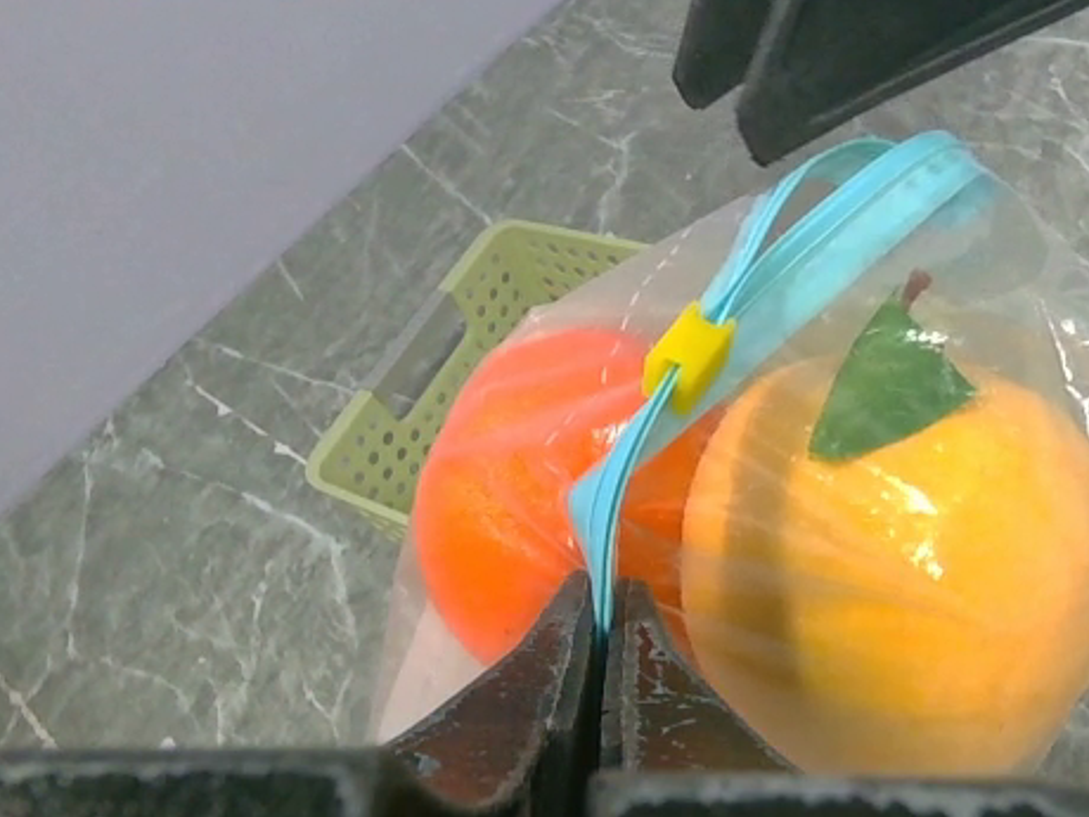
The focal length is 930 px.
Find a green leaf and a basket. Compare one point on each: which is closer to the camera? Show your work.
Green leaf: pixel (898, 384), depth ~ 15.1 cm
Basket: pixel (519, 266), depth ~ 59.4 cm
Compare the depths: 15.1 < 59.4
Closer: green leaf
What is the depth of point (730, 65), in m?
0.27
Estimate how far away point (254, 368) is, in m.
0.69
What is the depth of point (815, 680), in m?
0.15
